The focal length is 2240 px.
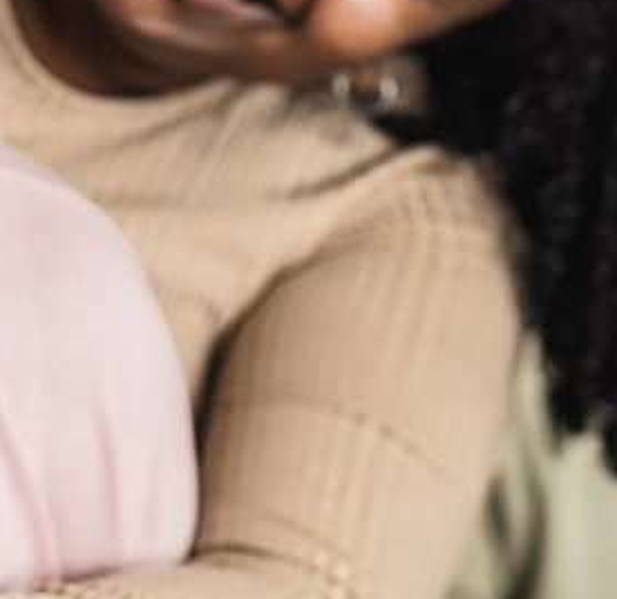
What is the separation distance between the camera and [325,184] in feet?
4.65

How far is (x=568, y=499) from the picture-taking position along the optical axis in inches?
64.7

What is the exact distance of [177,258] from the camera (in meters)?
1.36

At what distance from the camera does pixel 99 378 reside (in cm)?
110

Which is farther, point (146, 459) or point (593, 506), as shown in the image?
point (593, 506)

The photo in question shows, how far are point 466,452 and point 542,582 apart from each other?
354 millimetres

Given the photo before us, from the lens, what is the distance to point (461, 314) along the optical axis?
138 centimetres

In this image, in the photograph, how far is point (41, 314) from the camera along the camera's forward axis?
1082 mm

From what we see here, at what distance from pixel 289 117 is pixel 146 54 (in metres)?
0.14

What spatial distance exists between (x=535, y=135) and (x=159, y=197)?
246mm

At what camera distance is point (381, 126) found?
1456mm

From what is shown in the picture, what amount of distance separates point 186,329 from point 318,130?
0.16 metres

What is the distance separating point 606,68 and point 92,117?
33 centimetres

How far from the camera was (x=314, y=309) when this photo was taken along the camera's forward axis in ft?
4.42

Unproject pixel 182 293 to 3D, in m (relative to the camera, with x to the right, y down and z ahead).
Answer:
(-0.08, 0.00, 1.36)

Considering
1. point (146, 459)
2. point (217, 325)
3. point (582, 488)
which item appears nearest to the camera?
point (146, 459)

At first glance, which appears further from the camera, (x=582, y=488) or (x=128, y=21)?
(x=582, y=488)

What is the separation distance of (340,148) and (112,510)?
0.39m

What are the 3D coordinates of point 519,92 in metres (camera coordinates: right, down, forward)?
(0.13, -0.13, 1.43)

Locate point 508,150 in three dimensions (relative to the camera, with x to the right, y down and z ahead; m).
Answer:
(0.13, -0.10, 1.44)

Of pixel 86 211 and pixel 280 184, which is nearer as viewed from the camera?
pixel 86 211

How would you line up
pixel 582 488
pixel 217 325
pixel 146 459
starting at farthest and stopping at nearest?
pixel 582 488 > pixel 217 325 > pixel 146 459

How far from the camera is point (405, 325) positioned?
1.35m
